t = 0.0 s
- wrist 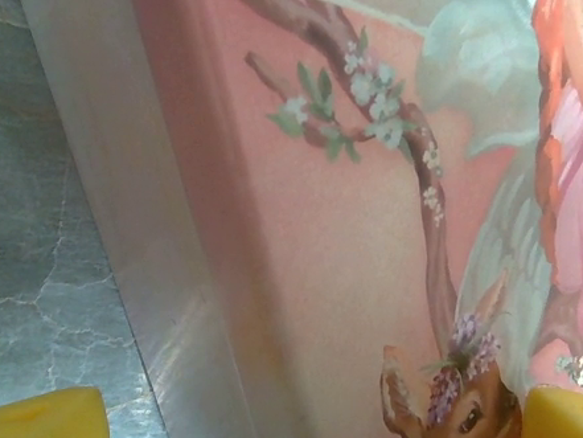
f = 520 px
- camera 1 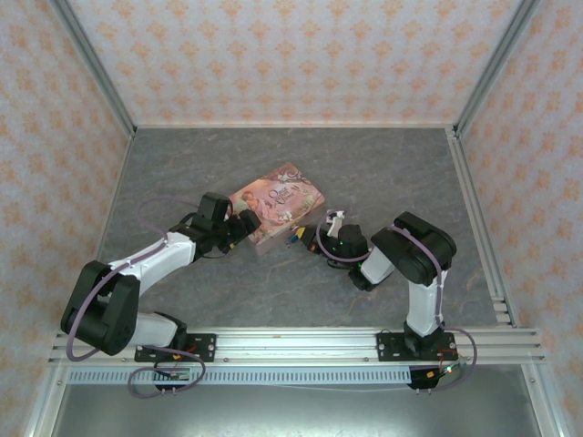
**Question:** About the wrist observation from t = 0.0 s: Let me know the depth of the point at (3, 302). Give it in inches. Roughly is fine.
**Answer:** 5 inches

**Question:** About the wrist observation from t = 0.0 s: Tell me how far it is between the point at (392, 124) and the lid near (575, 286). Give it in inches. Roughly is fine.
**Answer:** 2 inches

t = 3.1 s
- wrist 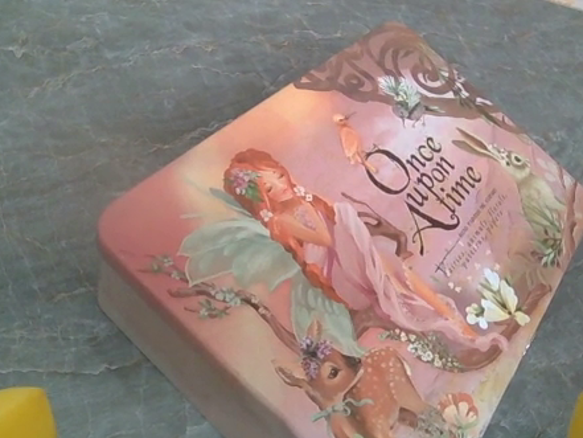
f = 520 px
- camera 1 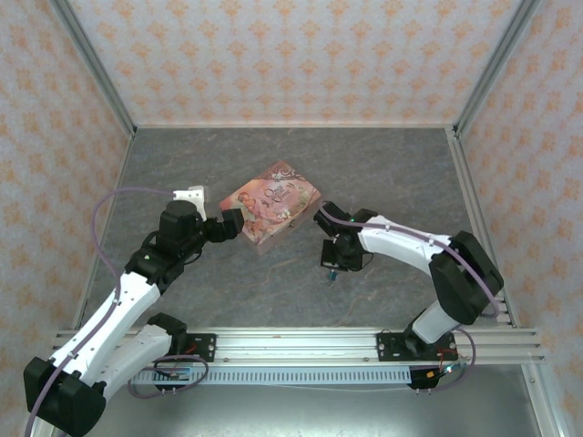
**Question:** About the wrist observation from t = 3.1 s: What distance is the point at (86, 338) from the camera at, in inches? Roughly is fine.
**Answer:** 10 inches

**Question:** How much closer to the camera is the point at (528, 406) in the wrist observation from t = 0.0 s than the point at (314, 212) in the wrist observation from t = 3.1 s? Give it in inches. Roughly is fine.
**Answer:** 6 inches

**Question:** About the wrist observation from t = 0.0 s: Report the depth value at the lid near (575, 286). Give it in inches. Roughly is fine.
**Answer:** 4 inches

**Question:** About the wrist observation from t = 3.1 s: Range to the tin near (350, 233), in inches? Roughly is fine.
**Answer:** 10 inches

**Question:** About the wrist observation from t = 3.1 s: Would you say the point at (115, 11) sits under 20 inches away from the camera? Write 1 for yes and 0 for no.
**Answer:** 1

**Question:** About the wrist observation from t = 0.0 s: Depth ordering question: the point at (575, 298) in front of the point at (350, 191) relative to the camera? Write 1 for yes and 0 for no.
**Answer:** 0

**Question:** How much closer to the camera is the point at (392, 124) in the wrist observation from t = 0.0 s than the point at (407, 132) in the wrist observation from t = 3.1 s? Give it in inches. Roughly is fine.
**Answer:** 9 inches

